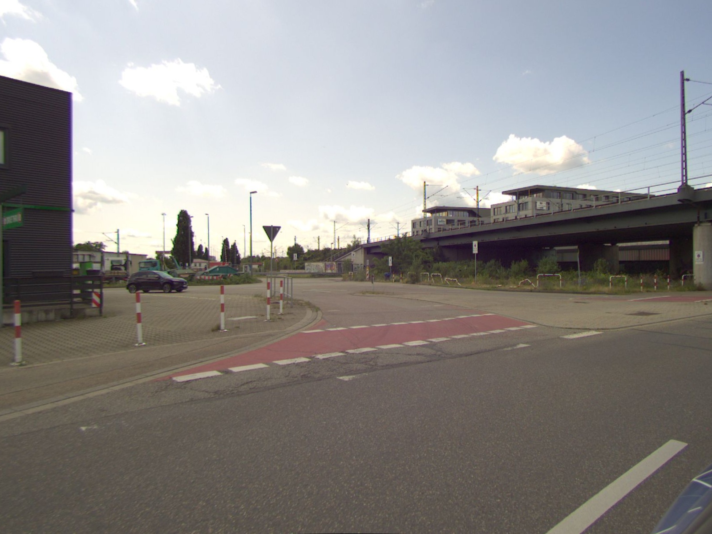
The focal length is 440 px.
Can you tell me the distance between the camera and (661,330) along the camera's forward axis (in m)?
10.4

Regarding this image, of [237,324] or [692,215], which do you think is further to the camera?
[692,215]

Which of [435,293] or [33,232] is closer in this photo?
[33,232]

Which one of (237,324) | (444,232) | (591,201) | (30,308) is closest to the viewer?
(237,324)

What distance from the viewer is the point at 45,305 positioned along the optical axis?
1231 centimetres

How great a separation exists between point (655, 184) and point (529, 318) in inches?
1155

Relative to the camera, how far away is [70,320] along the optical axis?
40.6 ft

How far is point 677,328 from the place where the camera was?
10.9 metres

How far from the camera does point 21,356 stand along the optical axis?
798 cm

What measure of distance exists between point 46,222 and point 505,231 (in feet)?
167

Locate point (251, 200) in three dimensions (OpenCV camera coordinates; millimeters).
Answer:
(-12164, -7389, 51012)

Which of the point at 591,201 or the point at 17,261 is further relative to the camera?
the point at 591,201

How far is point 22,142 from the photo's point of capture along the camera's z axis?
46.8 ft

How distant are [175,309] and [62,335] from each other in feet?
17.6

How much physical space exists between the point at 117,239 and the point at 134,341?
6429 centimetres

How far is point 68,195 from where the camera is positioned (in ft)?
50.1

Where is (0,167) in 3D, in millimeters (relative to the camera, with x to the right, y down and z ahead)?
(-11233, -3022, 13841)

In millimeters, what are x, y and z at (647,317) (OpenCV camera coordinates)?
(8326, 1402, 12692)

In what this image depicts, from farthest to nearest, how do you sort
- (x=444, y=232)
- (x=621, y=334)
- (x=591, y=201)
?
(x=444, y=232), (x=591, y=201), (x=621, y=334)

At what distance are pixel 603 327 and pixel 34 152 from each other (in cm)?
1770

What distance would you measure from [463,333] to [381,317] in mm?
3931

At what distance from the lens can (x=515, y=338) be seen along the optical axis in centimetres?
887

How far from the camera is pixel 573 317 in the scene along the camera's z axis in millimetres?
12944
